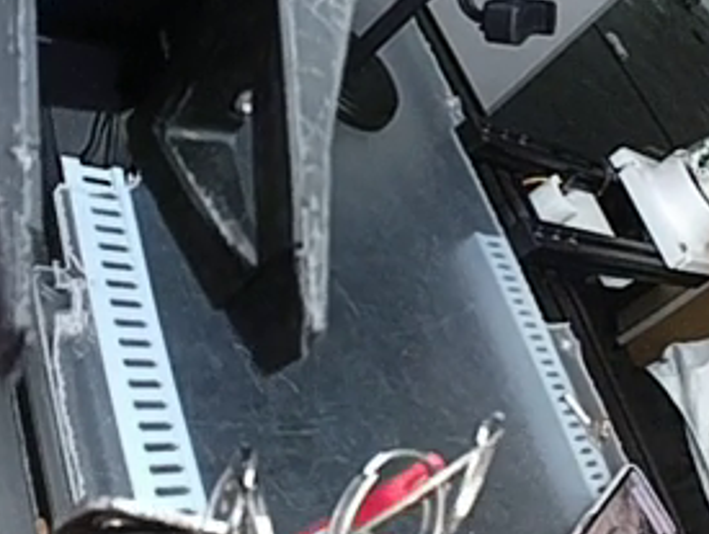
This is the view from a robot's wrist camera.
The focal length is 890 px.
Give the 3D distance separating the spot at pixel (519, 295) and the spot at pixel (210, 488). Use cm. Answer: About 37.4 cm.
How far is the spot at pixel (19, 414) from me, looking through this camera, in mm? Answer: About 363 mm.
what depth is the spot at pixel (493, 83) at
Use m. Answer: About 1.414 m.
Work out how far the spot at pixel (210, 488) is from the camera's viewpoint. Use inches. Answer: About 15.8 in.
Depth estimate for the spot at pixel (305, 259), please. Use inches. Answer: About 5.3 in.
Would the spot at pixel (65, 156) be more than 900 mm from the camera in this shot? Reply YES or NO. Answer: NO.
